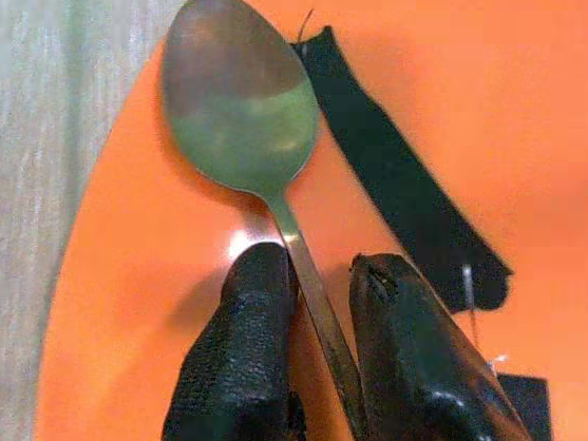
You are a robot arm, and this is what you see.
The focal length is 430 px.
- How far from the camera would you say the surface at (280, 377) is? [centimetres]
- I'd estimate 6.2 centimetres.
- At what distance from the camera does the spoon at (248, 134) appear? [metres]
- 0.115 metres or so.
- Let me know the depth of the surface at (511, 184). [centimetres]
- Roughly 11.1 centimetres from the viewpoint.
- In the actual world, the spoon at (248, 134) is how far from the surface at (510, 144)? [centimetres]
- I get 6.9 centimetres.
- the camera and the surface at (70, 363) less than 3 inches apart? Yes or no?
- no
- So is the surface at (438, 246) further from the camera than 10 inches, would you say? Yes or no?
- no
